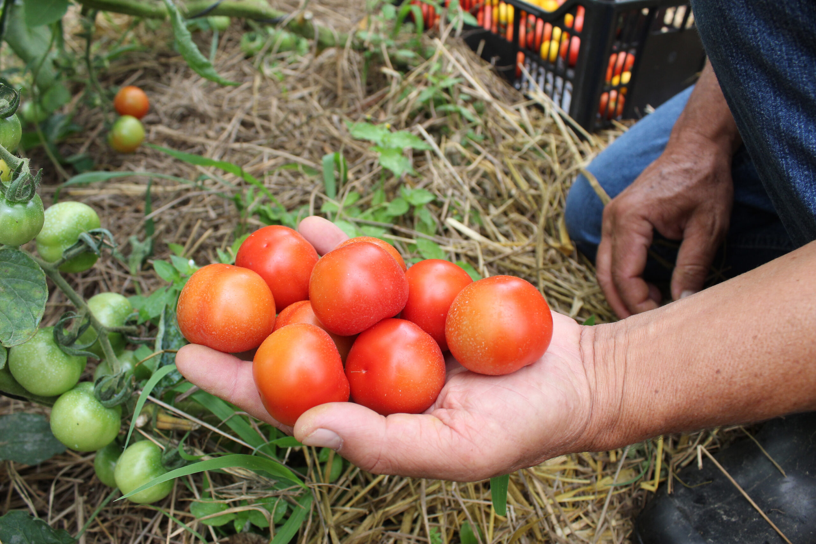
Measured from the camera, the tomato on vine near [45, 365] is 10.9 inches away.
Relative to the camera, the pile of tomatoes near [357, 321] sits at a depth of 10.8 inches.
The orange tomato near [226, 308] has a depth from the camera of 10.7 inches.
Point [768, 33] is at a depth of 10.2 inches.
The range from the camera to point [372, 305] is 10.7 inches.
